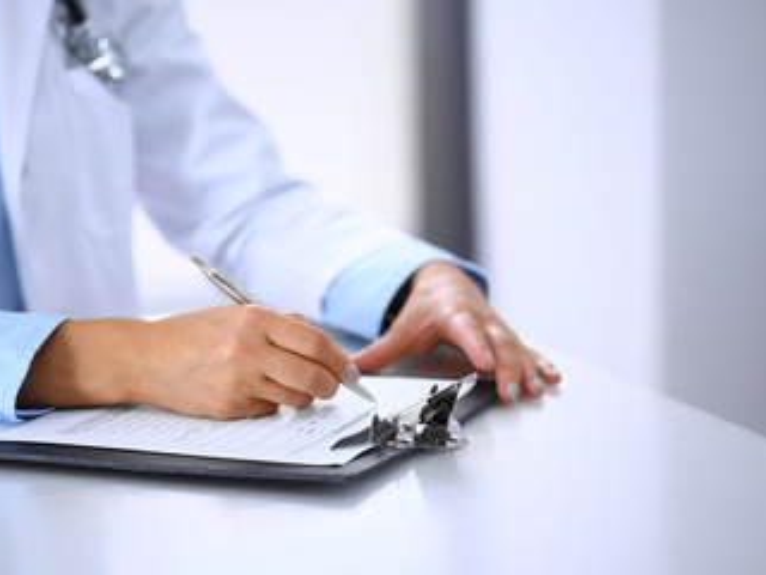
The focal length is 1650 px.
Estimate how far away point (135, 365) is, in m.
0.92
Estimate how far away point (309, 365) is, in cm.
88.8
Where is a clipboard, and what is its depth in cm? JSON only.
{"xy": [140, 456], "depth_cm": 82.0}
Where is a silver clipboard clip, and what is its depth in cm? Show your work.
Pixel: (417, 422)
Edge pixels: (333, 446), (477, 377)
Size in pixels = sqrt((477 - 333)^2 + (446 - 377)^2) = 160 px
Physical size: about 8.2 cm
Distance from the camera = focal length * physical size / size in pixels = 1650 * 8.2 / 160 = 84.6 cm
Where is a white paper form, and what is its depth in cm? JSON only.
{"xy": [197, 430], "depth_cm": 87.0}
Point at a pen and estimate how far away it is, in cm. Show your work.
Pixel: (252, 300)
Edge pixels: (190, 255), (374, 401)
Size in pixels = sqrt((374 - 190)^2 + (401 - 255)^2) = 235 px
Physical size: about 13.3 cm
Distance from the camera = focal length * physical size / size in pixels = 1650 * 13.3 / 235 = 93.4 cm
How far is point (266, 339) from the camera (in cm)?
90.6
